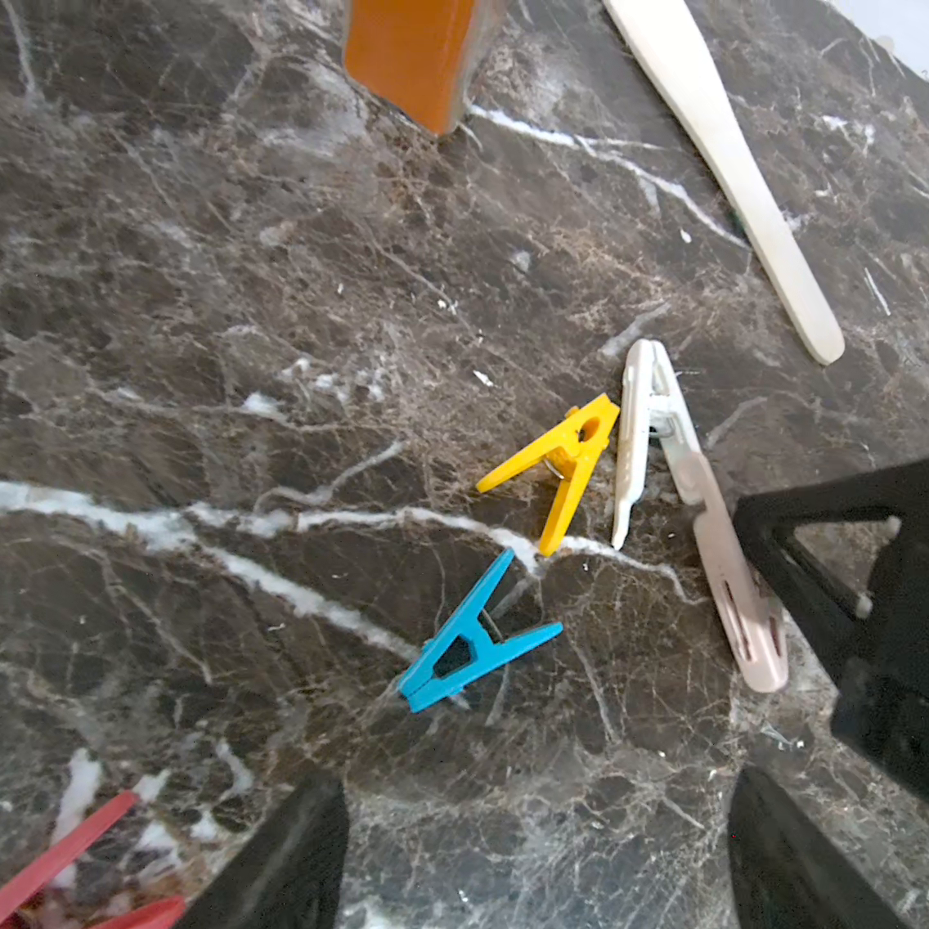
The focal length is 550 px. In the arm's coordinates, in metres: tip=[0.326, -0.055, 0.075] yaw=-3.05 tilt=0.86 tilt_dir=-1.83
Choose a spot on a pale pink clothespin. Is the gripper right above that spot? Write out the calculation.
Pale pink clothespin: at (735, 586)
Spot straight below the gripper: (445, 754)
Error right in the picture ≈ 0.101 m
Error up in the picture ≈ 0.048 m
Picture right, in the arm's axes = (cos(yaw), sin(yaw)) = (cos(-3.05), sin(-3.05)) = (-0.996, -0.091)
Picture up, in the arm's axes = (-sin(yaw), cos(yaw)) = (0.091, -0.996)
Move = error right · picture right + error up · picture up = 0.101 · (-0.996, -0.091) + 0.048 · (0.091, -0.996) = (-0.096, -0.057) m
New position = tip + move = (0.326, -0.055) + (-0.096, -0.057) = (0.230, -0.112) m
Length of the move = √((-0.096)² + (-0.057)²) = 0.112 m
Lined up (within 0.02 m)? 0.112 ≥ 0.02, so no
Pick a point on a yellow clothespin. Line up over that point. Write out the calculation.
Yellow clothespin: at (564, 463)
Spot straight below the gripper: (445, 754)
Error right in the picture ≈ 0.034 m
Error up in the picture ≈ 0.082 m
Picture right, in the arm's axes = (cos(yaw), sin(yaw)) = (cos(-3.05), sin(-3.05)) = (-0.996, -0.091)
Picture up, in the arm's axes = (-sin(yaw), cos(yaw)) = (0.091, -0.996)
Move = error right · picture right + error up · picture up = 0.034 · (-0.996, -0.091) + 0.082 · (0.091, -0.996) = (-0.026, -0.085) m
New position = tip + move = (0.326, -0.055) + (-0.026, -0.085) = (0.300, -0.140) m
Length of the move = √((-0.026)² + (-0.085)²) = 0.089 m
Lined up already (within 0.02 m)? 0.089 ≥ 0.02, so no
